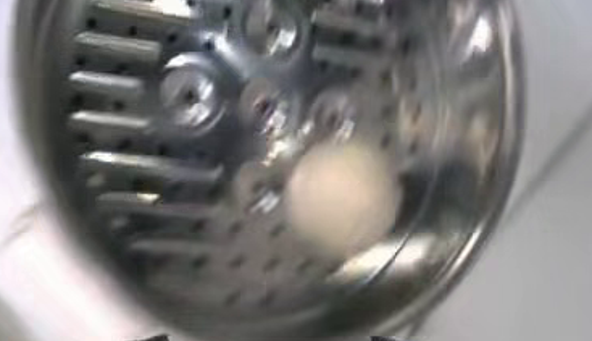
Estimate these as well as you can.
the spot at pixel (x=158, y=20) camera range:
33.1 cm
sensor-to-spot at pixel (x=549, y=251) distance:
63.7 cm
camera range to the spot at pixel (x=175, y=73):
33.4 cm
